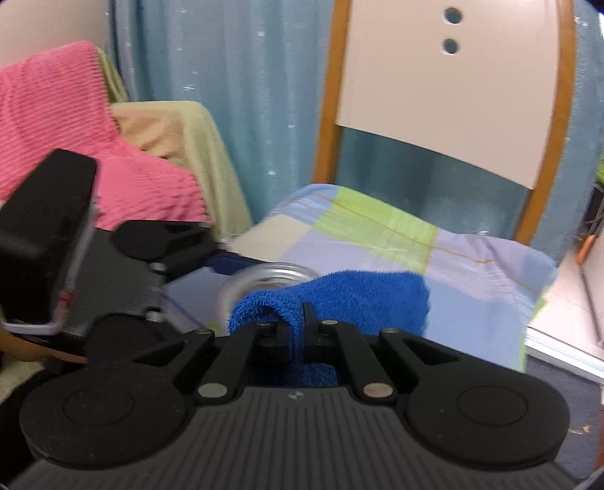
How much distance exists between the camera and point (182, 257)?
18.1 cm

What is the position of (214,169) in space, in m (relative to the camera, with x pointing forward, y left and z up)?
(0.571, 0.169, 0.156)

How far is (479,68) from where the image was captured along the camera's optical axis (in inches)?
9.92

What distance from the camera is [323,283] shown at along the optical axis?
0.155 meters

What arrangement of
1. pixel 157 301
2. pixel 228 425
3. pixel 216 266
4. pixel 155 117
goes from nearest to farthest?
pixel 228 425, pixel 157 301, pixel 216 266, pixel 155 117

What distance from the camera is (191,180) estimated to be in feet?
1.867

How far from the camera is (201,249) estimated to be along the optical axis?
196 millimetres

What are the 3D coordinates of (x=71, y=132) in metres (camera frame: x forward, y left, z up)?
(0.650, 0.729, 0.360)

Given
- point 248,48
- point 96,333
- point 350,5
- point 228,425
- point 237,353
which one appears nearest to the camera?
point 228,425

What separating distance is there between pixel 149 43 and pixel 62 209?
1.035 metres

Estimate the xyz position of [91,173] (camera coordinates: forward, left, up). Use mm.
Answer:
(116, 105, 36)

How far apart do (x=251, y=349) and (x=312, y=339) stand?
0.024 meters

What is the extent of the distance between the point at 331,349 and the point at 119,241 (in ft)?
0.480

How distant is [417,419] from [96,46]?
4.246ft

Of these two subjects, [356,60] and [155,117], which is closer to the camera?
[356,60]

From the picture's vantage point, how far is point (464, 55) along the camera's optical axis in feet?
0.838

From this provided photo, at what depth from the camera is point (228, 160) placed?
0.593 m

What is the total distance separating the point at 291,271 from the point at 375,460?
6.72 inches

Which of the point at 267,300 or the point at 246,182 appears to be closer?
the point at 267,300

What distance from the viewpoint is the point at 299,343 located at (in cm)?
10.2

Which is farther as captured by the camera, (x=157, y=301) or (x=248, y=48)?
(x=248, y=48)

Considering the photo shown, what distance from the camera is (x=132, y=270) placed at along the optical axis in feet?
0.479

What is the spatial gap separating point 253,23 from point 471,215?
60.9cm
